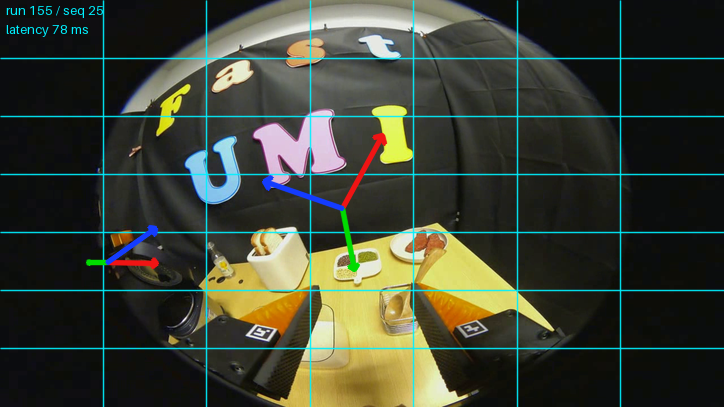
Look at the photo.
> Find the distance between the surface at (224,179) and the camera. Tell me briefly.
About 631 millimeters.
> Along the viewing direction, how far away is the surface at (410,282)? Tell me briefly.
Roughly 461 millimeters from the viewpoint.
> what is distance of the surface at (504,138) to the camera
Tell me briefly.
That's 601 millimeters.
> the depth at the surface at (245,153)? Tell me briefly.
The camera is 633 millimeters from the surface at (245,153).
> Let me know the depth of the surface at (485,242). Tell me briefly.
Roughly 824 millimeters from the viewpoint.
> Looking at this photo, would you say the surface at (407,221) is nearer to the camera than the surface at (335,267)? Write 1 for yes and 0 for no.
0
